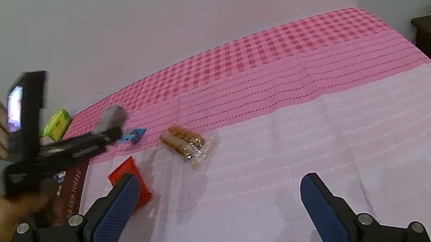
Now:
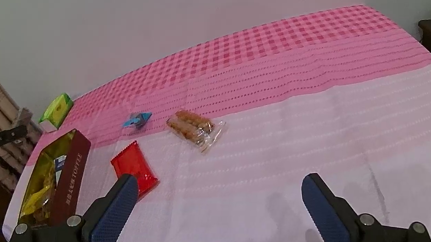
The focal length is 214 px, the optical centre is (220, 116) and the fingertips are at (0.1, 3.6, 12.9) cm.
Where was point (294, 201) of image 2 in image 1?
[284, 210]
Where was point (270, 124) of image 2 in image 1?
[259, 137]
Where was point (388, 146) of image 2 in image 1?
[378, 153]
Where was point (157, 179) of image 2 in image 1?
[151, 194]
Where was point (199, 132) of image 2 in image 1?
[190, 148]
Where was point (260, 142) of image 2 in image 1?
[249, 155]
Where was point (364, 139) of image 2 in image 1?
[354, 147]
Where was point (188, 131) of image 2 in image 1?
[179, 147]
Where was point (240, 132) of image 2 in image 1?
[230, 145]
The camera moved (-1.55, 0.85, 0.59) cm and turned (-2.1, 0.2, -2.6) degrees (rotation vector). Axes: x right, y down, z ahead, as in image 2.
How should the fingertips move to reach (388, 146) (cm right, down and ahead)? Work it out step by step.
Same point in image 1: (378, 153)
Lens distortion: too large to triangulate
Depth ≈ 19.0 cm
Right of the camera ≈ 19.4 cm
Down from the camera ≈ 3.5 cm
Offset = (right, down, depth) - fingertips = (19.4, 3.5, 19.0) - (0.1, 3.6, 12.9) = (19.3, -0.1, 6.1) cm
Between the fingers? no
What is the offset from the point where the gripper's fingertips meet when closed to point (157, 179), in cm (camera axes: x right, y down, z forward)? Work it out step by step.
Same point in image 1: (151, 194)
Lens distortion: too large to triangulate
Depth ≈ 27.7 cm
Right of the camera ≈ -8.8 cm
Down from the camera ≈ 8.8 cm
Offset = (right, down, depth) - fingertips = (-8.8, 8.8, 27.7) - (0.1, 3.6, 12.9) = (-8.9, 5.2, 14.8) cm
Between the fingers? no
